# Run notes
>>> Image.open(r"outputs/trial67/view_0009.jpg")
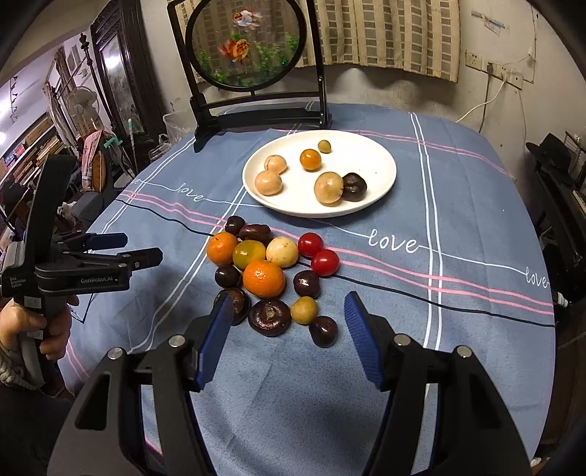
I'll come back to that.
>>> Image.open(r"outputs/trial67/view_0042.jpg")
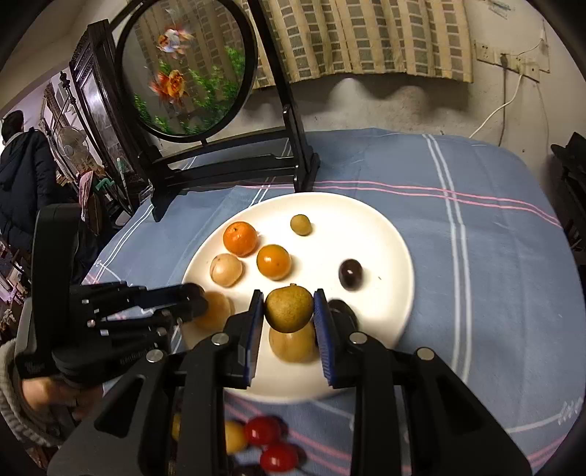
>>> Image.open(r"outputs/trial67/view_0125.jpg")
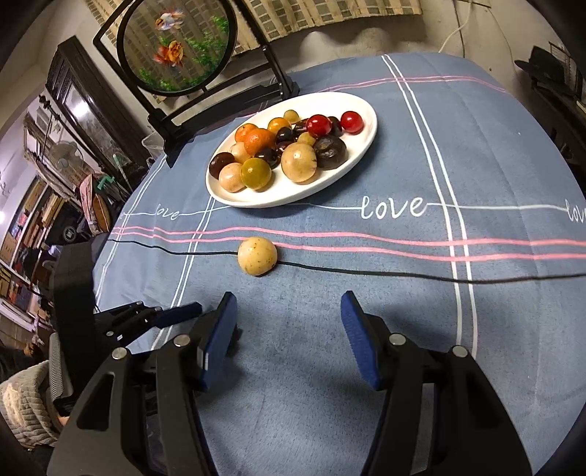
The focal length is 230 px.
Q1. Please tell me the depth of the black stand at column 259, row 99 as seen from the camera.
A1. 41.7 cm.

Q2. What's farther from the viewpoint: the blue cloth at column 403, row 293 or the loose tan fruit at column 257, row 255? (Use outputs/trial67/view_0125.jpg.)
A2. The loose tan fruit.

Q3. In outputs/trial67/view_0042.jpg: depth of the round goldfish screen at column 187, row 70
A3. 25.0 cm.

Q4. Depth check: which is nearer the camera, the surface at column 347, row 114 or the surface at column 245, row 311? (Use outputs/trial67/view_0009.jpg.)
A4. The surface at column 245, row 311.

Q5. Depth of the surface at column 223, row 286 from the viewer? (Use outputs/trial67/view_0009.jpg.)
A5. 25.3 cm.

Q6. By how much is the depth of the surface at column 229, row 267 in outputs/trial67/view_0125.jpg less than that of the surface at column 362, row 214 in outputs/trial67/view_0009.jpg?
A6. 5.9 cm.

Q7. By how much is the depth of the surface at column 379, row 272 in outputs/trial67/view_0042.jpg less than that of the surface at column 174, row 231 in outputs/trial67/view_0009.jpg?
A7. 12.1 cm.

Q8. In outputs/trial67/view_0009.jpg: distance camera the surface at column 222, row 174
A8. 42.7 cm.

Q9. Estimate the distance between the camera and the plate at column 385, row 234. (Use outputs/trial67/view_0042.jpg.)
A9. 22.9 cm.

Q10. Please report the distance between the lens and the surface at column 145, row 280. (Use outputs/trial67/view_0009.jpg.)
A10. 28.8 cm.

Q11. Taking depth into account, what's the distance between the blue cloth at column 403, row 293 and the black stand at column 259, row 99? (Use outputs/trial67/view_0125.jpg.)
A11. 45.8 cm.

